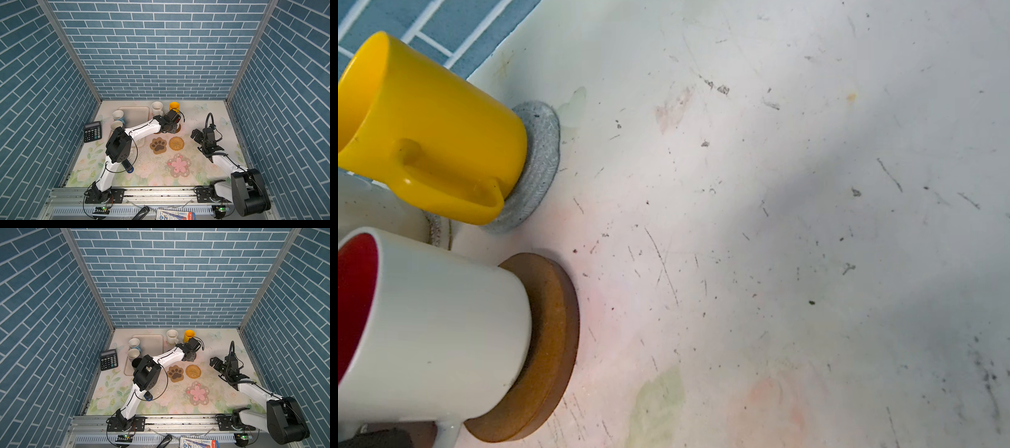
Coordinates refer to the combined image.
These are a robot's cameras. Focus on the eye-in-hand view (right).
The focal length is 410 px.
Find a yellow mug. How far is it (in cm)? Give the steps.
Location: (424, 130)
Endpoints: (396, 195), (456, 76)
Apparent span = √((456 - 396)² + (195 - 76)²) = 133 px
Physical span ≈ 8.3 cm
Distance = focal length · physical span / apparent span = 410 · 8.3 / 133 = 25.6 cm
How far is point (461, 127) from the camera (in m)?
0.261
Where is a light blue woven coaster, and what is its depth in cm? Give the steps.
Location: (542, 162)
Endpoints: (511, 229), (544, 103)
Apparent span = √((544 - 511)² + (229 - 103)²) = 130 px
Physical span ≈ 9.7 cm
Distance = focal length · physical span / apparent span = 410 · 9.7 / 130 = 30.6 cm
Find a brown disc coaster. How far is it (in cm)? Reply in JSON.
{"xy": [551, 343], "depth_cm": 23.9}
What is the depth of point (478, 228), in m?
0.337
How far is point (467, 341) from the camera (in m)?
0.202
